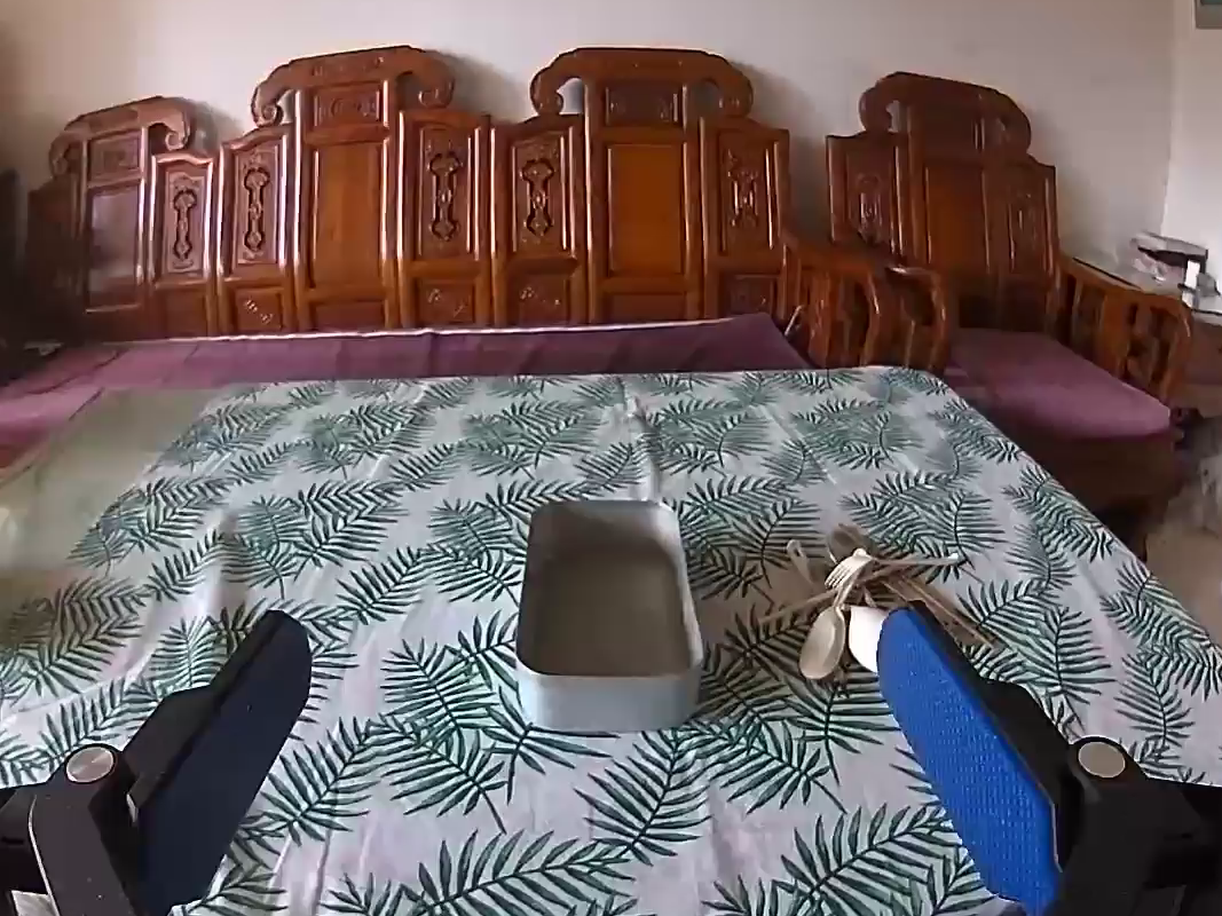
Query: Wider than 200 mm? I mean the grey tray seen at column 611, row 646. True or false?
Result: false
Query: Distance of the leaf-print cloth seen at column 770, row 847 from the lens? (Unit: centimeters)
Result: 34 cm
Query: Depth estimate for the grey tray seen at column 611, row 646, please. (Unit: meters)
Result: 0.51 m
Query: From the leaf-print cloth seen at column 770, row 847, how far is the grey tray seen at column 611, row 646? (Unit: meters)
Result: 0.20 m
